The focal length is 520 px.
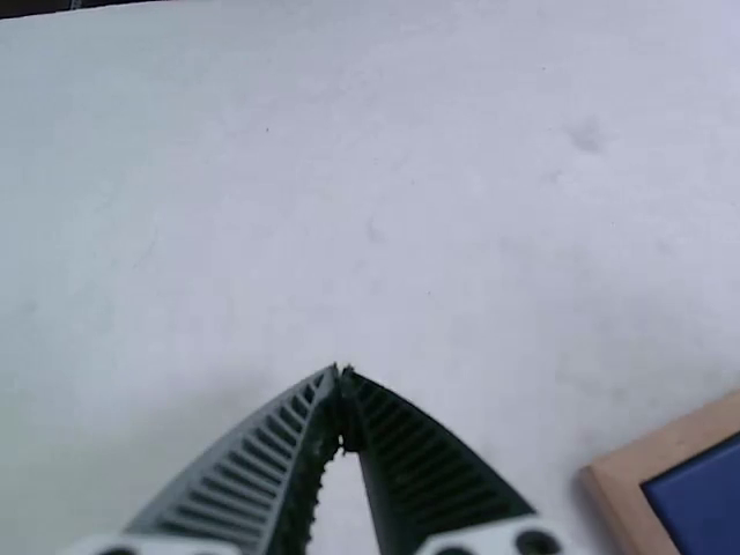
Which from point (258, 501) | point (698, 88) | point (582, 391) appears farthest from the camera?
point (698, 88)

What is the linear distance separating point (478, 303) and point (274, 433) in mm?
98

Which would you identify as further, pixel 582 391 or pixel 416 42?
pixel 416 42

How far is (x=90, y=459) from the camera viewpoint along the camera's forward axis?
0.504 ft

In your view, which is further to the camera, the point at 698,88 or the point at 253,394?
the point at 698,88

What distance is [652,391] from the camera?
0.169 metres

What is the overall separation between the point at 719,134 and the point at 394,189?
0.464 feet

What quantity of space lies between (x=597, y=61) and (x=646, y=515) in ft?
0.625

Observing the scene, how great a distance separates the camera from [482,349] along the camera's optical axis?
17.4cm

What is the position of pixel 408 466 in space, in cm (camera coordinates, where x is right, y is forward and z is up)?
(0.7, 9.7, -3.5)

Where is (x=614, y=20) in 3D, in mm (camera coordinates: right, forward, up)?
(118, 252, 124)

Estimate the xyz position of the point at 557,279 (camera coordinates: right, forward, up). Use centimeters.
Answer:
(6.7, 18.7, -0.1)

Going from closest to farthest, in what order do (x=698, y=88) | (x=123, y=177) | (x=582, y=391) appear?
1. (x=582, y=391)
2. (x=123, y=177)
3. (x=698, y=88)

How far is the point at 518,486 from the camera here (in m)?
0.155

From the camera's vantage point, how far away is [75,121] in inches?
8.47

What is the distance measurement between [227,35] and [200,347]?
152mm

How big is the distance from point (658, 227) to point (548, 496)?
110 mm

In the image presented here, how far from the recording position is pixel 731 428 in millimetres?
159

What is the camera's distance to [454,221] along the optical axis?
197mm

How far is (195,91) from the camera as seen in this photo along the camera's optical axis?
22.5cm

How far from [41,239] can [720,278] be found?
24.5 cm

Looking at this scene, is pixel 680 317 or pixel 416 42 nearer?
pixel 680 317

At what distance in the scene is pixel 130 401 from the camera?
0.533ft
